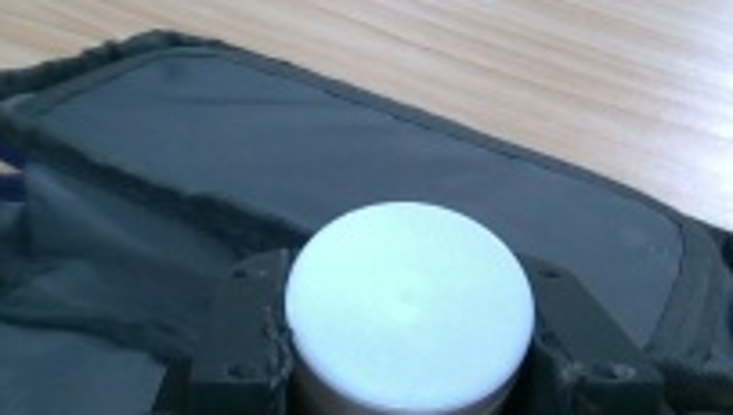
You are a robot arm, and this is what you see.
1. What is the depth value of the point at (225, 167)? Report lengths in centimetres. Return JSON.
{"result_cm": 19.1}
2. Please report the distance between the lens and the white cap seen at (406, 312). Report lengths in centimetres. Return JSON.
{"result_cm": 8.6}
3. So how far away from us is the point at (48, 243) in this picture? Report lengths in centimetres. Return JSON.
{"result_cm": 20.5}
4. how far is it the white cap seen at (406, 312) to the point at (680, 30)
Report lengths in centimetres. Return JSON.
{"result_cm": 26.5}
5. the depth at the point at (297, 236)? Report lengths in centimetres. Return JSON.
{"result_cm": 17.0}
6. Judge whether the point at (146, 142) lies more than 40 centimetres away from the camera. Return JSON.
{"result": false}
